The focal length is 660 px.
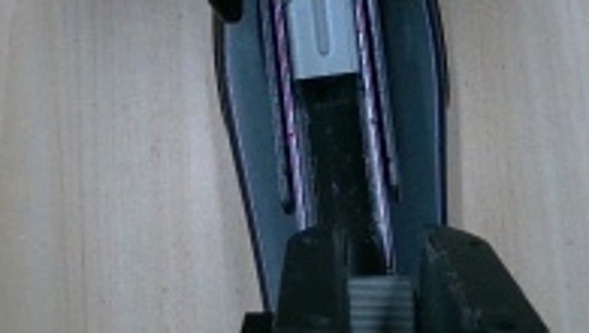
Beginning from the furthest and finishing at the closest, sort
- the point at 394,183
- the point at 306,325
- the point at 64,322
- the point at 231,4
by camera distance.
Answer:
the point at 64,322, the point at 231,4, the point at 394,183, the point at 306,325

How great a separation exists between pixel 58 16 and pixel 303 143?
0.290 feet

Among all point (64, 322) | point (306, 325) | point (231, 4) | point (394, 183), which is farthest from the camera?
point (64, 322)

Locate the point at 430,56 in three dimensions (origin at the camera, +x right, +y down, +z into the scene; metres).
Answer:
(0.030, -0.024, 0.144)

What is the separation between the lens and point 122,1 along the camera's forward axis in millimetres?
176

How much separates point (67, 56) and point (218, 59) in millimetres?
46

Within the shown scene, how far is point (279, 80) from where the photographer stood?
0.413 feet

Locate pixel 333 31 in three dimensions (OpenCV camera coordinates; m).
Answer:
(0.007, -0.025, 0.125)

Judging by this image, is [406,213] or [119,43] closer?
[406,213]

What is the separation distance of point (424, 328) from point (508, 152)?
0.251 feet

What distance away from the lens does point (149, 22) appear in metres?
0.174

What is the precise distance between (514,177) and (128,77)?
0.327ft

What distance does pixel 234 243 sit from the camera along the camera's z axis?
16.1 cm

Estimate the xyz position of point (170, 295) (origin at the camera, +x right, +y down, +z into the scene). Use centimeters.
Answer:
(-3.0, 3.2, 16.0)

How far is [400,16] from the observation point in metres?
0.139

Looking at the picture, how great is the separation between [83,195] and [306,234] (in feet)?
0.290

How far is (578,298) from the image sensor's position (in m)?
0.149

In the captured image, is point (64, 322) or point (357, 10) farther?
point (64, 322)

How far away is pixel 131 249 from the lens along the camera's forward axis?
0.164m

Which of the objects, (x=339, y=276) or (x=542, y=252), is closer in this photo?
(x=339, y=276)

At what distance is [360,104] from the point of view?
12.5 centimetres

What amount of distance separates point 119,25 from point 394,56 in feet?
0.250

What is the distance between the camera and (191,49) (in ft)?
0.563
